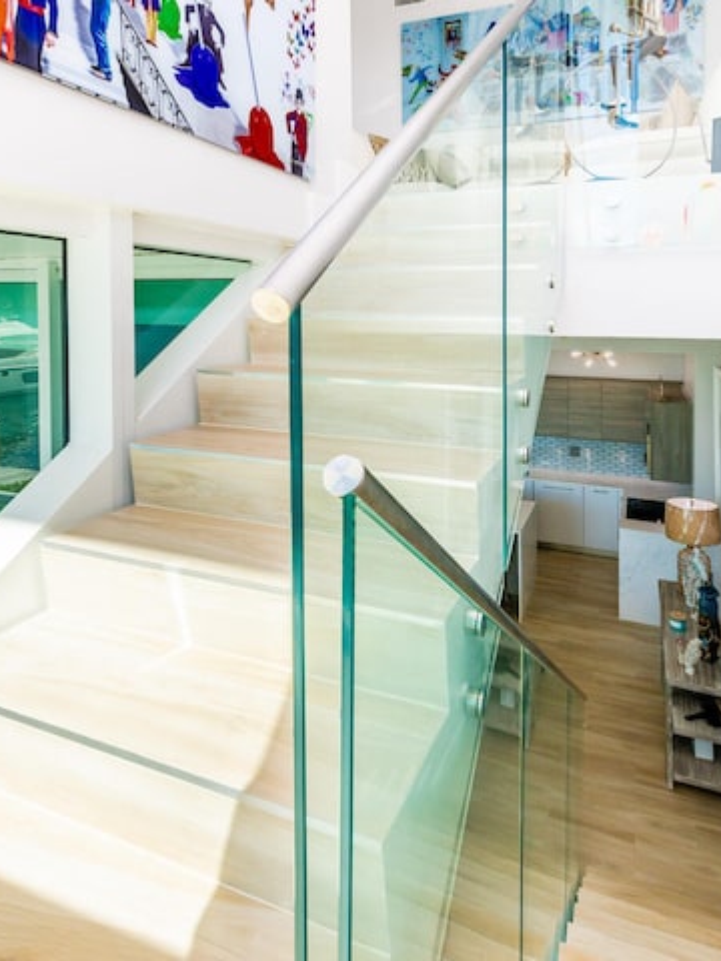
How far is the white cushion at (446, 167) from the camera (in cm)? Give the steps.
Edge pixels: (442, 148), (457, 188)
Physical span: about 8.8 cm
Apparent span = sqrt((457 - 442)^2 + (188 - 148)^2) = 43 px
Focal length: about 810 px
Depth = focal length * physical span / apparent span = 810 * 8.8 / 43 = 165.8 cm
